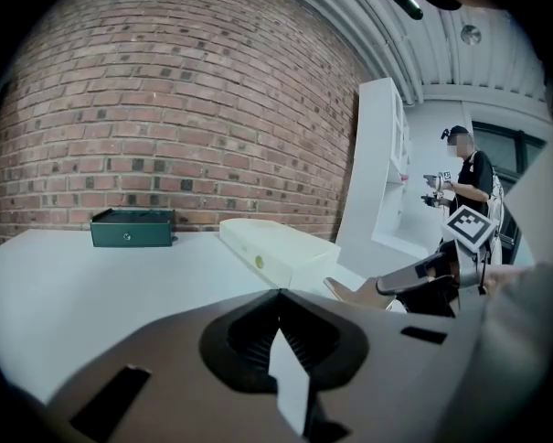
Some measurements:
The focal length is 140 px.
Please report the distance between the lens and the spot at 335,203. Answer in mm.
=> Roughly 966 millimetres.
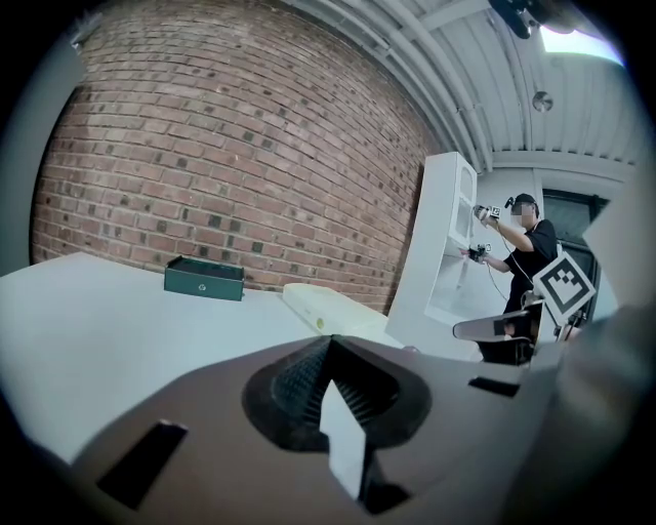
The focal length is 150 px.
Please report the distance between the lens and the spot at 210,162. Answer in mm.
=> Roughly 421 millimetres.
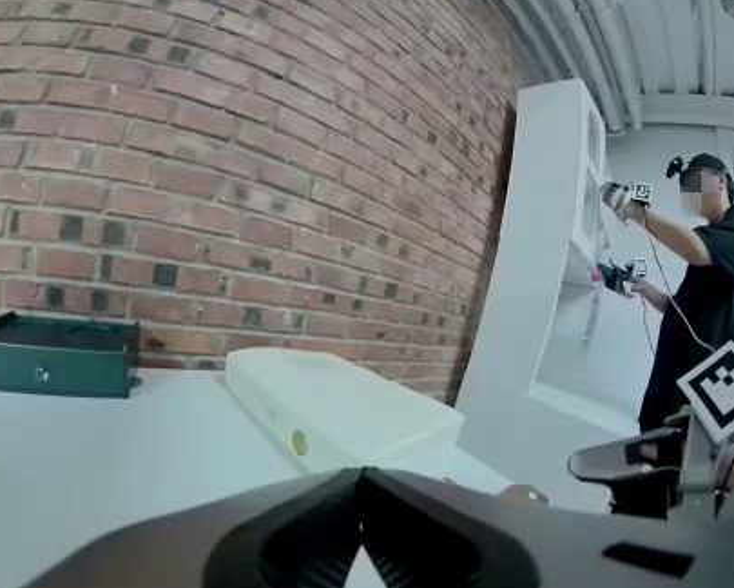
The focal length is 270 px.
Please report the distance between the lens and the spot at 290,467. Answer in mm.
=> Roughly 262 millimetres.
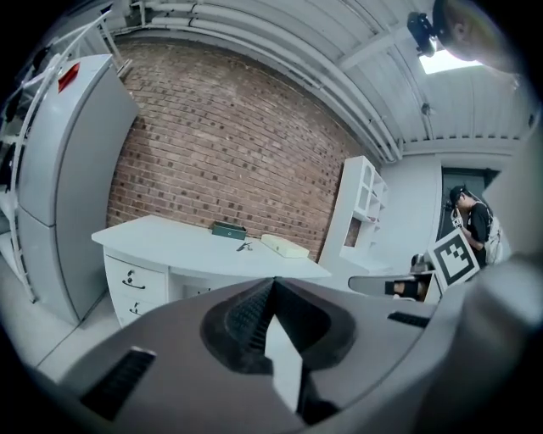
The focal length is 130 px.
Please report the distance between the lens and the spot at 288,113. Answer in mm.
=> Roughly 1095 millimetres.
